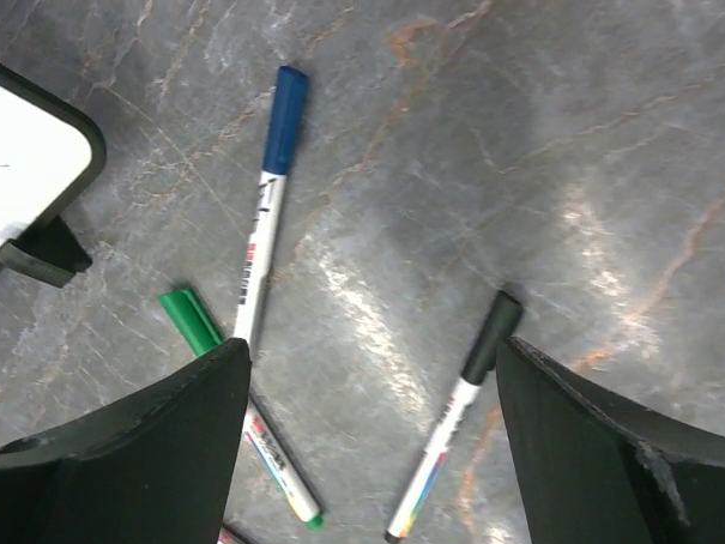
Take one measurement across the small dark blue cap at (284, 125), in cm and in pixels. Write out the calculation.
True size ≈ 4.1 cm
Opposite edges: (277, 174), (294, 69)
Size in pixels = √((294 − 277)² + (174 − 69)²) = 106 px
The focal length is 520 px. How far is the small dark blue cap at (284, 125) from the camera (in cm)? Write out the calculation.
Distance from the camera = focal length × true size / size in pixels = 520 × 4.1 / 106 = 20.1 cm
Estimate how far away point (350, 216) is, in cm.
22.0
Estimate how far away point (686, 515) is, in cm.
5.9
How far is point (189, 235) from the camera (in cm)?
23.9
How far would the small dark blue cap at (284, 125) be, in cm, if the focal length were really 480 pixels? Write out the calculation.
Distance from the camera = focal length × true size / size in pixels = 480 × 4.1 / 106 = 18.6 cm
